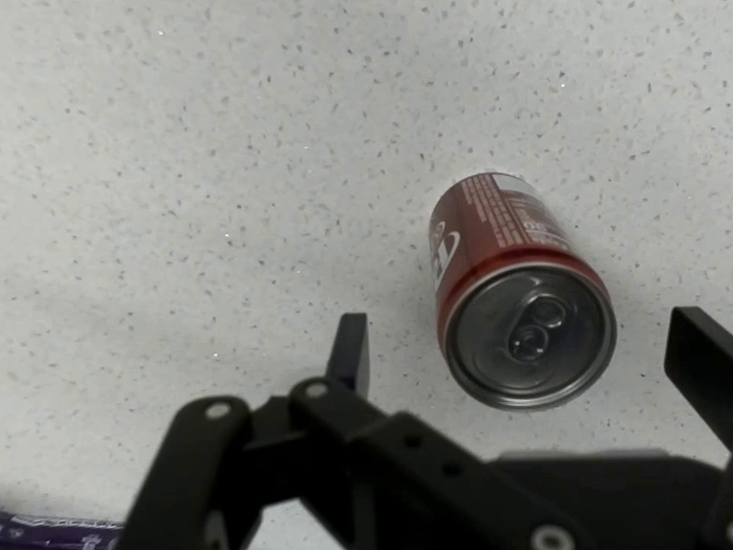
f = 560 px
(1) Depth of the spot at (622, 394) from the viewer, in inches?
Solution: 11.9 inches
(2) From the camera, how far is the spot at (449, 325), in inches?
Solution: 6.8 inches
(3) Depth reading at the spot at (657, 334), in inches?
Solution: 11.2 inches
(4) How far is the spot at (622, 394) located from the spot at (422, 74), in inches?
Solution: 8.0 inches
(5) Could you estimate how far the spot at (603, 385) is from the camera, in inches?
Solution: 11.8 inches
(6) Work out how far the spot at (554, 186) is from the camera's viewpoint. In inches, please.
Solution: 10.0 inches
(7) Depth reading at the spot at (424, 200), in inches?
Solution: 10.3 inches
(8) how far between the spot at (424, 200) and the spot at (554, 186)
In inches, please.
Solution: 2.4 inches
